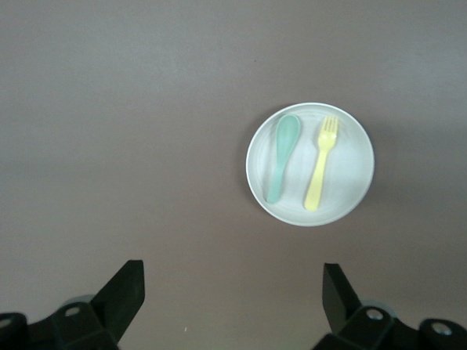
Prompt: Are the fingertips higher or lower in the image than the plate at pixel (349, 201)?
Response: Lower

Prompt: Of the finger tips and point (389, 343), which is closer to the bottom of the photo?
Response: Point (389, 343)

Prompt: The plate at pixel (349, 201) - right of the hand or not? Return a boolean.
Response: True

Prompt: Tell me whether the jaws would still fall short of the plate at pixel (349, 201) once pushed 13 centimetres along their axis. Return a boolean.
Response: True

